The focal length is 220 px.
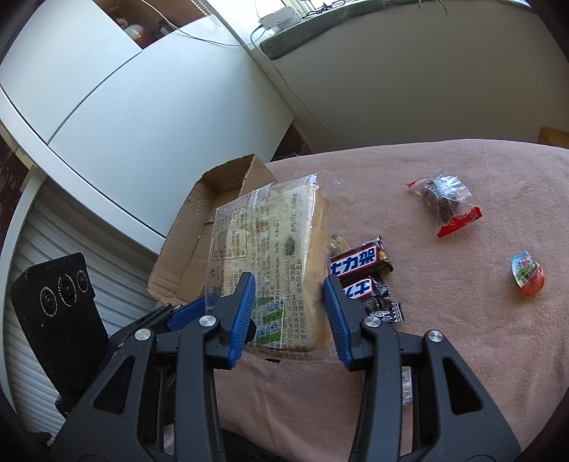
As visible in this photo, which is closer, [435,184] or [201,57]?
[435,184]

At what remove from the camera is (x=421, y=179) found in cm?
21.9

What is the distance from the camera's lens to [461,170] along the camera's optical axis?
0.649 feet

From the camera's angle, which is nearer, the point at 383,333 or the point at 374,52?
the point at 383,333

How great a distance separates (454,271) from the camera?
6.30 inches

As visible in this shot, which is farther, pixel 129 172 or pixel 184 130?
pixel 184 130

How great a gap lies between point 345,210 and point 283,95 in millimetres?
626

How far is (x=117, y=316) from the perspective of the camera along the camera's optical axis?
43.2 centimetres

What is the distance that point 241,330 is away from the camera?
0.271 feet

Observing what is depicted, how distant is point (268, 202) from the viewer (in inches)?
5.82

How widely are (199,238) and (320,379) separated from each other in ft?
1.134

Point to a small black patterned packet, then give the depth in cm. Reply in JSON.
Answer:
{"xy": [386, 312], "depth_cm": 17.1}

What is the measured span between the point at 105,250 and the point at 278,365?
50.7 centimetres

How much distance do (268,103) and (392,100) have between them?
416mm

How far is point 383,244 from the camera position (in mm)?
221

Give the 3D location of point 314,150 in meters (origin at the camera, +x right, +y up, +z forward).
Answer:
(0.124, 0.314, 0.900)

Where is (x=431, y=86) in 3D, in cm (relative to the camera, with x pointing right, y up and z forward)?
(42.7, 40.2, 43.4)

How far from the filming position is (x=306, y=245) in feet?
0.399

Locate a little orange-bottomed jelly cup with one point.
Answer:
[528,273]
